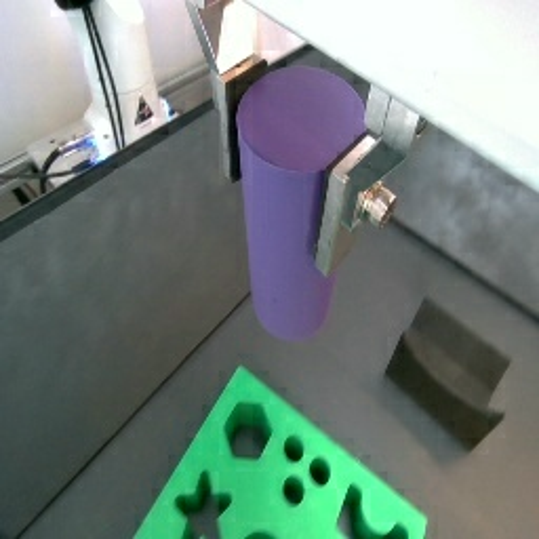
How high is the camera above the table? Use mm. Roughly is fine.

Around 406mm

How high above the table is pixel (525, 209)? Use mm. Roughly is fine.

Around 80mm

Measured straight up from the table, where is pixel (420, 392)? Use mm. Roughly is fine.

Around 19mm

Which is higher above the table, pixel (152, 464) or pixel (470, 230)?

Pixel (470, 230)

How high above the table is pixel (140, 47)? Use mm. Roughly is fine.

Around 189mm

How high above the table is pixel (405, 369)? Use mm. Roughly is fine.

Around 33mm

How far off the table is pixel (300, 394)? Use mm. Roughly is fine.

Around 0mm

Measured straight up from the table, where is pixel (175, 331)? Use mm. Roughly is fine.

Around 30mm

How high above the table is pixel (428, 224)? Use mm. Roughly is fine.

Around 23mm

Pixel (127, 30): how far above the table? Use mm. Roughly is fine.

Around 213mm

